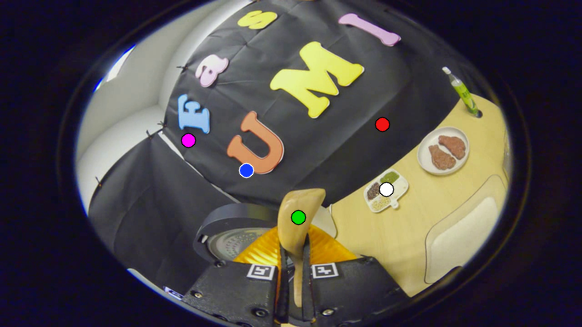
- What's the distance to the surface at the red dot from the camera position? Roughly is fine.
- 0.51 m
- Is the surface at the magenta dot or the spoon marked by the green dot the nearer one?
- the spoon marked by the green dot
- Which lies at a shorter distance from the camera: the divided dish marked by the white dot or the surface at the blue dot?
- the divided dish marked by the white dot
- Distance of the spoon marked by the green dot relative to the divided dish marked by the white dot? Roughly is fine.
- 0.49 m
